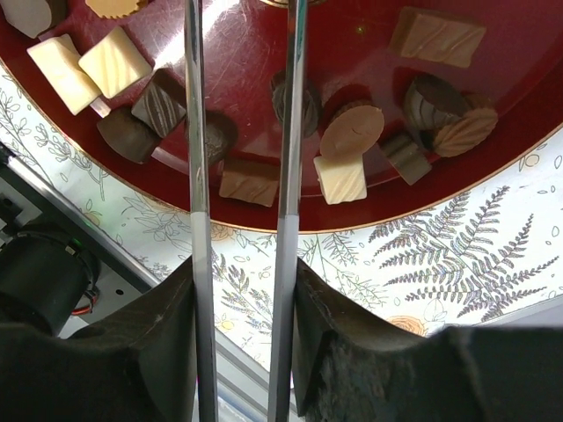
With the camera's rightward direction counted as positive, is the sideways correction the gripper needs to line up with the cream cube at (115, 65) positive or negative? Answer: negative
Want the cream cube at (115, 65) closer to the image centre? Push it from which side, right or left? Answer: left
